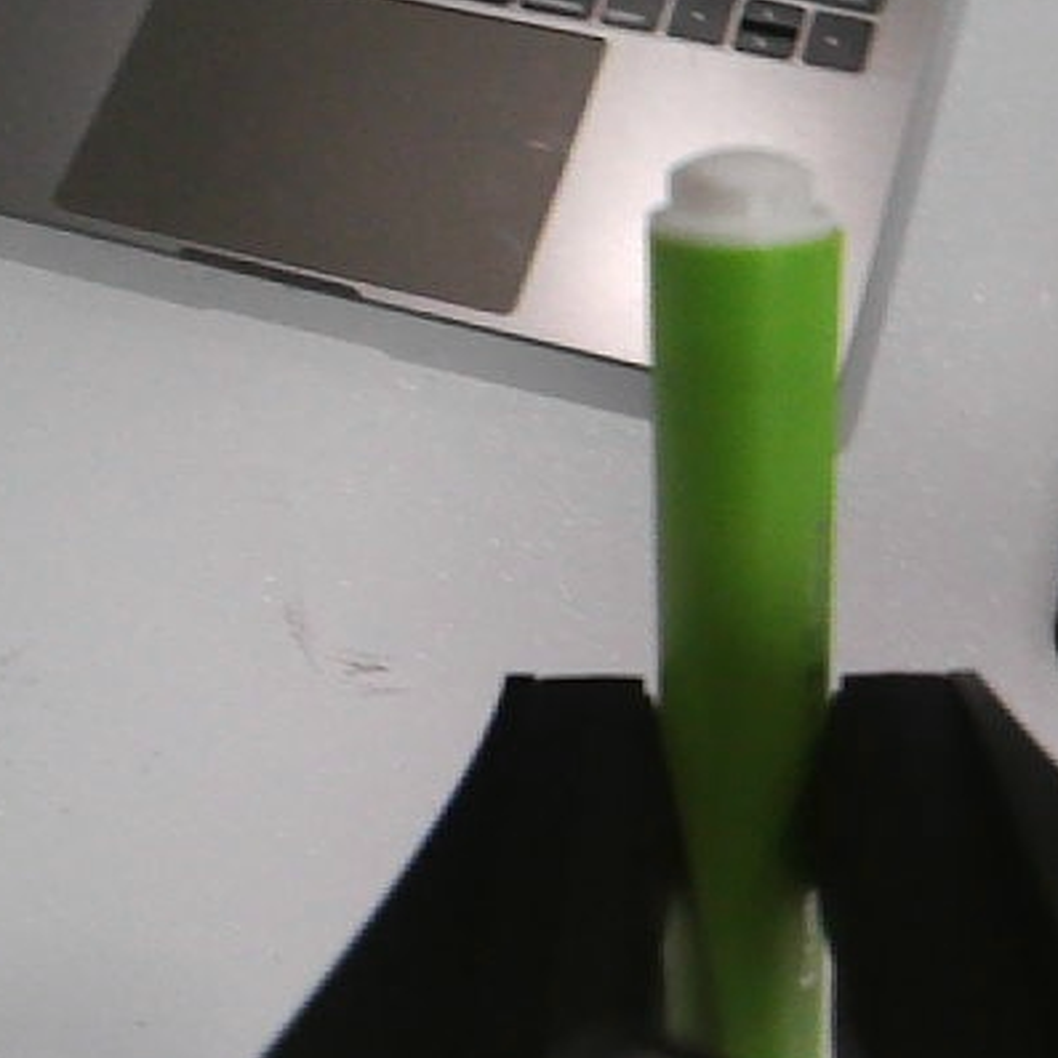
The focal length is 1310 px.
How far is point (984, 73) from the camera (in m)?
0.354
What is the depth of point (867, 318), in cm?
33.3
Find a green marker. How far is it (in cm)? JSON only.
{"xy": [744, 616], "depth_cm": 10.0}
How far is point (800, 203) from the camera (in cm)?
9.2
